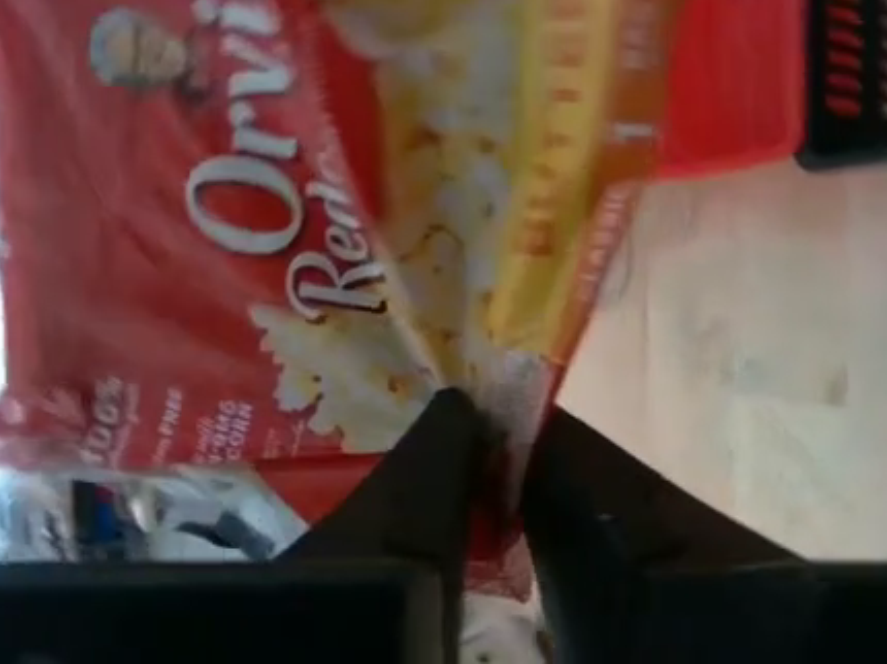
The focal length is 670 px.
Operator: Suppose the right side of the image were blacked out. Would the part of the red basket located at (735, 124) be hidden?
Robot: yes
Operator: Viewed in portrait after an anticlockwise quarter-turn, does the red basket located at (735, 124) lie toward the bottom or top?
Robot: top
